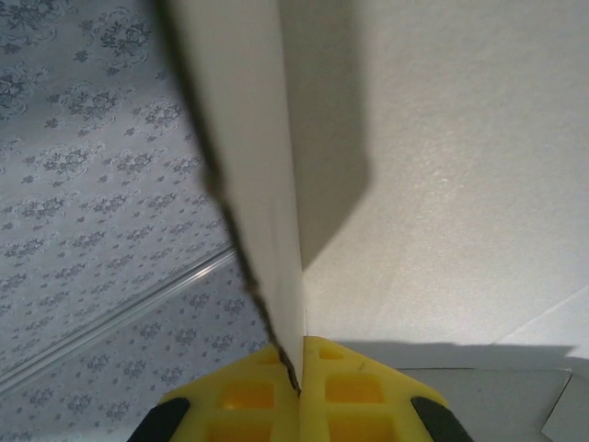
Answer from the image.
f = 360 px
Query: Give me the depth of the spot at pixel [401, 276].
Result: 140 mm
Query: From where this photo was taken, how far away is the spot at pixel [491, 245]?
Result: 134 mm
Query: Is the spot at pixel [97, 40] nearer to the camera than the spot at pixel [479, 187], or the other way round?
Result: the spot at pixel [479, 187]
Query: Estimate the distance between the camera and the spot at pixel [36, 333].
Result: 718 mm
